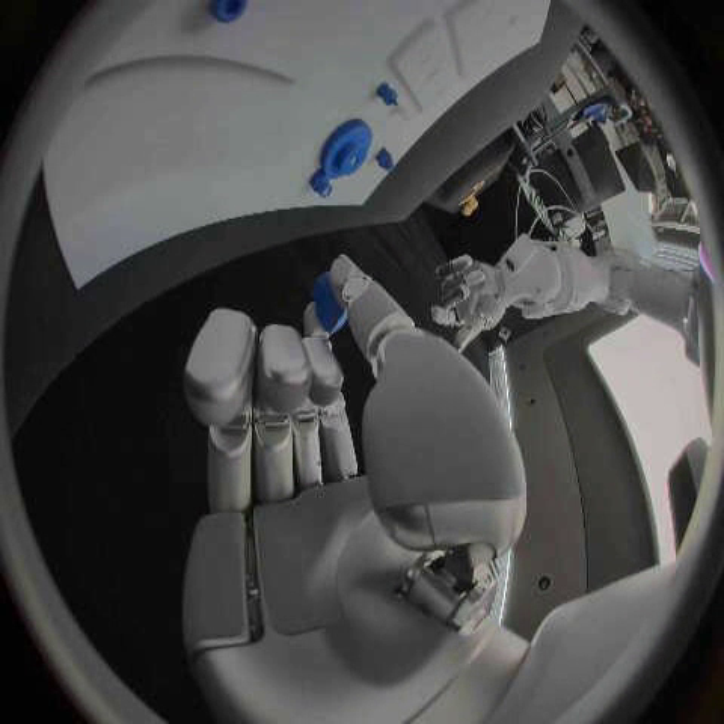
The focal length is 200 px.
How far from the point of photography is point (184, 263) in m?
0.152

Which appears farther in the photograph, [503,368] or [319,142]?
[503,368]

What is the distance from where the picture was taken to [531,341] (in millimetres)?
2098

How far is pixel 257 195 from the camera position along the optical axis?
155mm

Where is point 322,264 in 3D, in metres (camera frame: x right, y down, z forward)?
(-0.160, -0.369, 0.920)

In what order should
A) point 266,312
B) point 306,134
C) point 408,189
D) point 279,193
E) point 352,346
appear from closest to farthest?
1. point 306,134
2. point 279,193
3. point 408,189
4. point 266,312
5. point 352,346

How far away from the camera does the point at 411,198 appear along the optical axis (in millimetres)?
493

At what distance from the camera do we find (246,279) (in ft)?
2.123

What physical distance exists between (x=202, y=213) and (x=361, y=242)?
1.184 m

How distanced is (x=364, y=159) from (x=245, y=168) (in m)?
0.127

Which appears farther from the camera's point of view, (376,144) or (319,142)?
(376,144)

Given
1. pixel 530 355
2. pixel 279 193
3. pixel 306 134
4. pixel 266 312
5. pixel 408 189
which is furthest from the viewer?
pixel 530 355

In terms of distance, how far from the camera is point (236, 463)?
74 mm

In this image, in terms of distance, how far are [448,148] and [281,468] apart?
0.526 m

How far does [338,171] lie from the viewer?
177mm

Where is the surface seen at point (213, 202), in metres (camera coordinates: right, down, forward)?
(-0.116, -0.104, 0.123)

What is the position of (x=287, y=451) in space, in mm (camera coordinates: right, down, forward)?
(-32, 34, 90)

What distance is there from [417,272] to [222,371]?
1794 mm

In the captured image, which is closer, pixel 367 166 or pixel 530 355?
pixel 367 166

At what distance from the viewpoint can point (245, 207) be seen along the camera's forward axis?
15.7 cm

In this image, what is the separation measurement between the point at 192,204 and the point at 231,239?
0.076 metres

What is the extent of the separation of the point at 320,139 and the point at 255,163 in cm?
6.4

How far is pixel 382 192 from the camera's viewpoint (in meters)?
0.352
